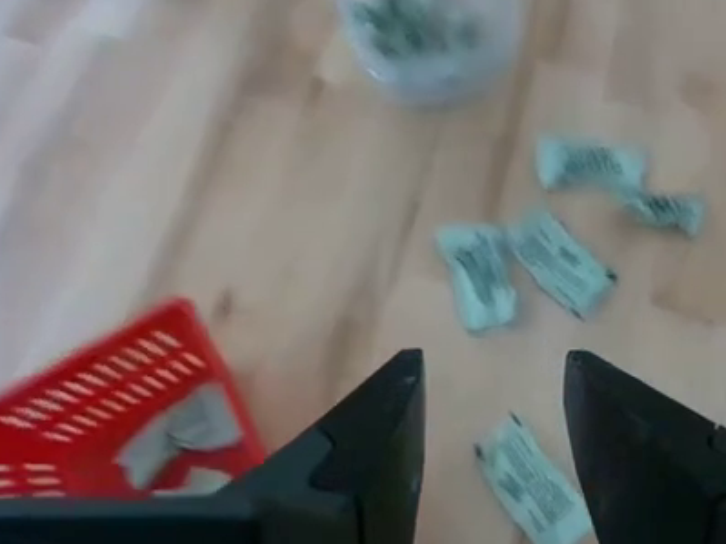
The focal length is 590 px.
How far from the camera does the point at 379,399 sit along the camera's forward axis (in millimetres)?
84

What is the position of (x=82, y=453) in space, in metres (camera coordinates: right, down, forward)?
(-0.134, 0.088, 0.304)

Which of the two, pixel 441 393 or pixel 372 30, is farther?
pixel 372 30

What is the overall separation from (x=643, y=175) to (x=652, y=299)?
7.3 centimetres

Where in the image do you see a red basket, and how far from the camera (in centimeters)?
(86,423), 29.8 centimeters

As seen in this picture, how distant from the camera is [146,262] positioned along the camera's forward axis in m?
0.34

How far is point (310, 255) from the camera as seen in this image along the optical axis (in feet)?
1.07

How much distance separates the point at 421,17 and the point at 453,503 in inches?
11.25

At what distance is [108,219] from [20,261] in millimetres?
51

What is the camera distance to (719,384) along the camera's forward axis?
26.5 centimetres

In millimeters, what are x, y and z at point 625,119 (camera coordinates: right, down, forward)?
(153, -90, 327)

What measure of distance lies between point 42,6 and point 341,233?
0.28 meters

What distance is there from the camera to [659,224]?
296mm

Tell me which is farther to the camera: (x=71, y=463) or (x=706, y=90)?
(x=706, y=90)

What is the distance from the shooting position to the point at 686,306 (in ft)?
0.93

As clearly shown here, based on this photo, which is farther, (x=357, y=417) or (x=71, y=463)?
(x=71, y=463)

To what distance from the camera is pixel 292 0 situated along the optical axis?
39.8 centimetres

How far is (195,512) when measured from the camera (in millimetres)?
37
